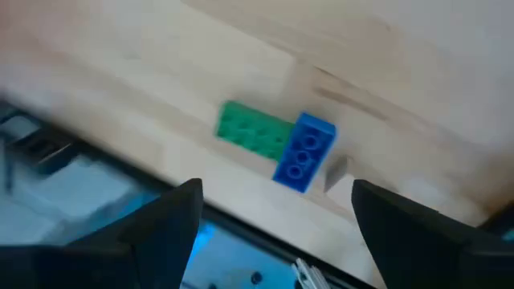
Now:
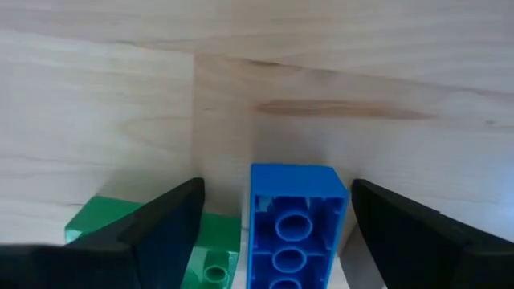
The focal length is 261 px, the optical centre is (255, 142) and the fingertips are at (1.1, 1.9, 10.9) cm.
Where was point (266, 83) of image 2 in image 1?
[321, 80]
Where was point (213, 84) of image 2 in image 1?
[299, 72]
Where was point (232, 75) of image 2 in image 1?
[308, 71]
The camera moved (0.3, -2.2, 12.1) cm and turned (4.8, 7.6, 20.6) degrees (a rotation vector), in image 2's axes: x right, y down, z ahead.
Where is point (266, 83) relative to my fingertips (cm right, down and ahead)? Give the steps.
Match in image 1: (321, 80)
Lens distortion: small
Corrected for the turn = (321, 80) rotated by (-4.8, -7.6, -20.6) degrees = (264, 91)
Disparity in y = 91 - 83 = 8 px, too small to triangulate
Estimated depth ≈ 9.1 cm
Right of the camera = (x - centre x) × depth / focal length = (266 - 255) × 9.1 / 261 = 0.4 cm
Down from the camera = (y - centre y) × depth / focal length = (83 - 142) × 9.1 / 261 = -2.1 cm
Offset = (right, down, depth) - fingertips = (0.4, -2.1, 9.1) - (1.1, 1.9, 10.9) = (-0.7, -4.0, -1.8) cm
Is that point where the fingertips would close? no
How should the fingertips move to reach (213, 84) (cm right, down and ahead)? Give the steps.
Match in image 1: (299, 72)
Lens distortion: small
Corrected for the turn = (299, 72) rotated by (-4.8, -7.6, -20.6) degrees = (241, 90)
Disparity in x = 241 - 213 = 28 px
Pixels from centre = 241 - 255 = -14 px
Depth = (focal length × move right - pixels from centre × move ahead) / disparity = (261 × 0.3 - (-14) × 12.1) / 28 = (78.3 - (-169.4)) / 28 = 247.7 / 28 = 8.8 cm
Right of the camera = (x - centre x) × depth / focal length = (213 - 255) × 8.8 / 261 = -1.4 cm
Down from the camera = (y - centre y) × depth / focal length = (84 - 142) × 8.8 / 261 = -2.0 cm
Offset = (right, down, depth) - fingertips = (-1.4, -2.0, 8.8) - (1.1, 1.9, 10.9) = (-2.5, -3.9, -2.1) cm
Is that point where the fingertips would close? no
